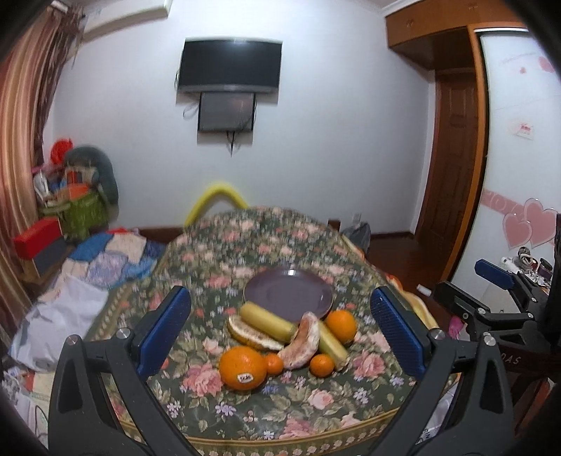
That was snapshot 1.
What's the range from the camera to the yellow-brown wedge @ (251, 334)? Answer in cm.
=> ~32.9 cm.
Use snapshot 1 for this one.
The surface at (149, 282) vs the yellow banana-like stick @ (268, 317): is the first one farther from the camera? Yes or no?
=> Yes.
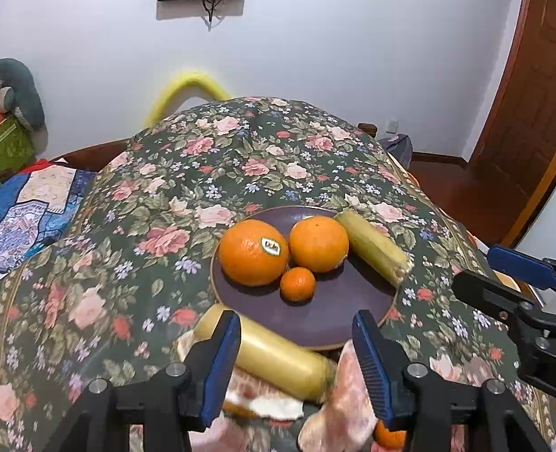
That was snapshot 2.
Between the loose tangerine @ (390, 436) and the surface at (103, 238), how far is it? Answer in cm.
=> ~34.3 cm.
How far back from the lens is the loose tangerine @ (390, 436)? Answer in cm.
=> ~14.4 cm.
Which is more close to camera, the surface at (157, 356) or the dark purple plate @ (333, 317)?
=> The surface at (157, 356).
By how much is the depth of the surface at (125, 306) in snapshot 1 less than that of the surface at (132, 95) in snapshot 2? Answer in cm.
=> 79.8 cm.
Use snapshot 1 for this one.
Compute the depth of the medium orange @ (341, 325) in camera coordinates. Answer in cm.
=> ~32.6 cm.
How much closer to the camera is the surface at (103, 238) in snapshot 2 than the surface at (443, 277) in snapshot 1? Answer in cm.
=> 88.6 cm.
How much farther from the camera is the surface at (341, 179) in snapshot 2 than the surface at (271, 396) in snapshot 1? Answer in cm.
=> 22.6 cm.
